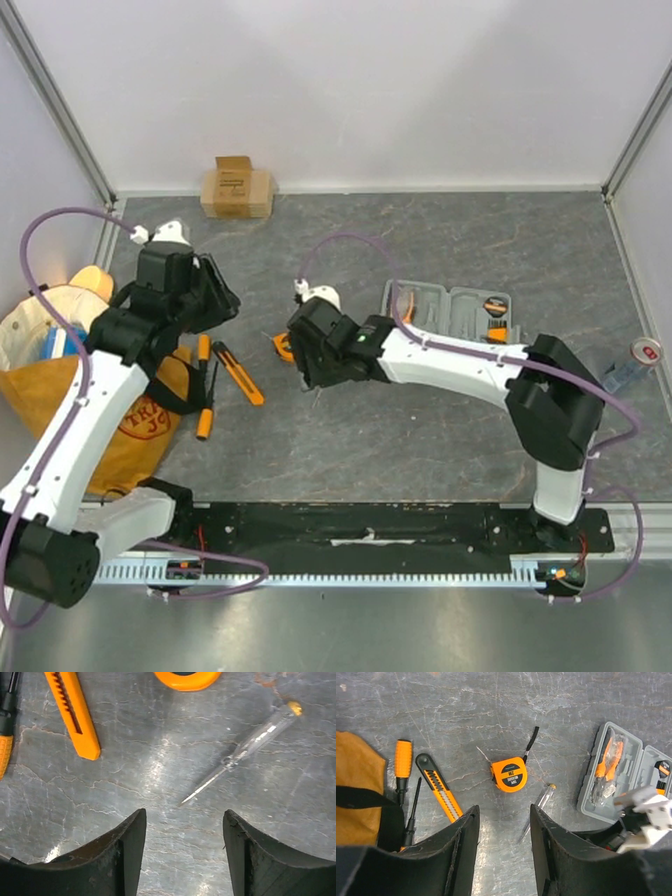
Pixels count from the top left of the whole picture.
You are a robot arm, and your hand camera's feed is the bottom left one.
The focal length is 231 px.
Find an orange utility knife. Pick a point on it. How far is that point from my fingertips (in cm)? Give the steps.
Where the fingertips would meet: pixel (183, 814), depth ~ 14.9 cm
Orange utility knife: pixel (68, 700), depth ~ 20.9 cm
Forward = object depth - fingertip depth = 20.9 - 14.9 = 6.0 cm
Right of the fingertips ~ -10.7 cm
Down from the fingertips ~ -9.8 cm
Total distance = sqrt(forward**2 + right**2 + down**2) = sqrt(6.0**2 + (-10.7)**2 + (-9.8)**2) = 15.7 cm
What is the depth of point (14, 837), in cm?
28.2
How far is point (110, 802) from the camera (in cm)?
24.0
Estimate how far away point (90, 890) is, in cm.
6.3
